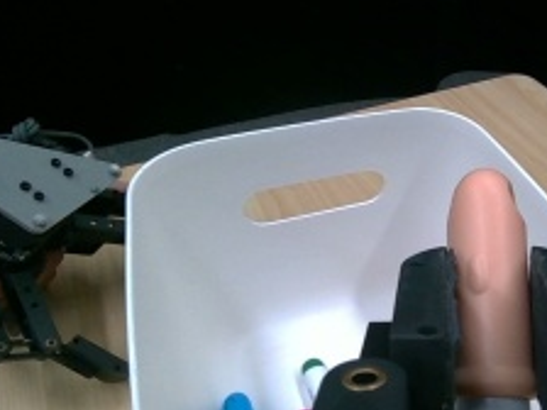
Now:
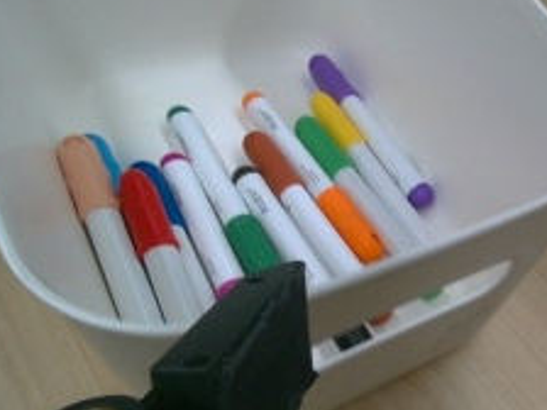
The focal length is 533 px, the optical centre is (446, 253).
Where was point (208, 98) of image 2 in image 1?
[339, 344]
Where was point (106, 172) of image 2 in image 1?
out of view
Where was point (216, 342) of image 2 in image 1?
on the gripper
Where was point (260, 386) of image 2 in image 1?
on the gripper
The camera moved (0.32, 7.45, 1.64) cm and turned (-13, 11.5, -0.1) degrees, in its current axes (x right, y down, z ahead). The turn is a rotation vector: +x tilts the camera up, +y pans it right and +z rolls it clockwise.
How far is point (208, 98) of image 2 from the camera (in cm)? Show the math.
Same point in image 1: (339, 344)
Lens distortion: small
Corrected for the turn = (339, 344) rotated by (13, -11.5, 0.1) degrees = (223, 223)
Shift in y = 223 - 98 = 125 px
Pixels from centre = 223 - 253 = -30 px
Depth = (focal length * move down - pixels from centre * move ahead) / shift = (533 * 7.45 - (-30) * 1.64) / 125 = (3970.85 - (-49.2)) / 125 = 4020.05 / 125 = 32.2 cm
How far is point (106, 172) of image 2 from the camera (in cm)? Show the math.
Same point in image 1: out of view, so can't triangulate
Estimated depth ~ 25.4 cm
